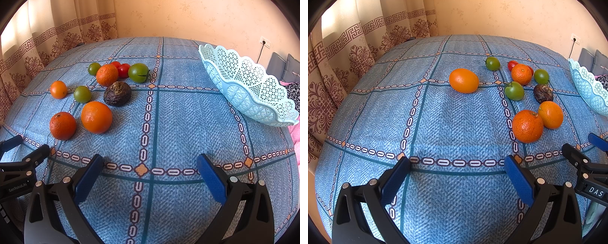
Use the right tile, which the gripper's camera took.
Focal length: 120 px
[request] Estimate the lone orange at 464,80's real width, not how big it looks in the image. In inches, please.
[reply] It's about 1.7in across.
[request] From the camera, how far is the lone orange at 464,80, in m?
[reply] That's 0.147m.
